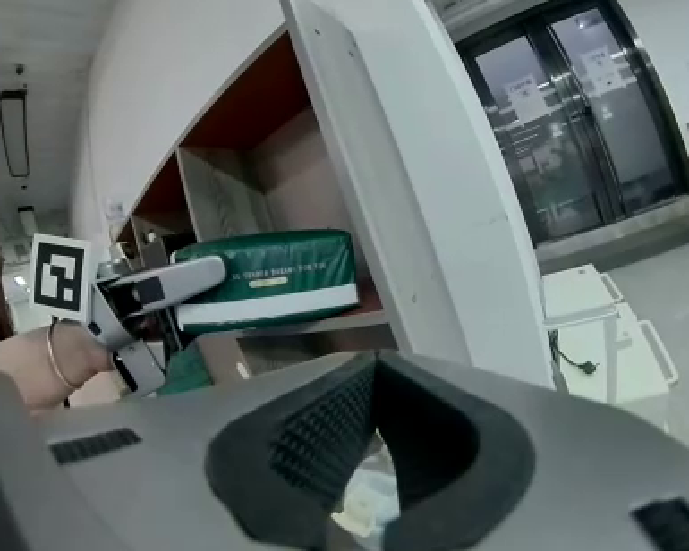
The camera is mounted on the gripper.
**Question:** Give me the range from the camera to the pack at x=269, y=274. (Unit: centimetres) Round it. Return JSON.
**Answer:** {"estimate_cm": 23}

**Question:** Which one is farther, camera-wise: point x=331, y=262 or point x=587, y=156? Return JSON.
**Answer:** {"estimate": "point x=587, y=156"}

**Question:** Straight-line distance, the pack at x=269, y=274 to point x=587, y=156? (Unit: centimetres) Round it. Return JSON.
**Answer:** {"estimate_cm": 312}

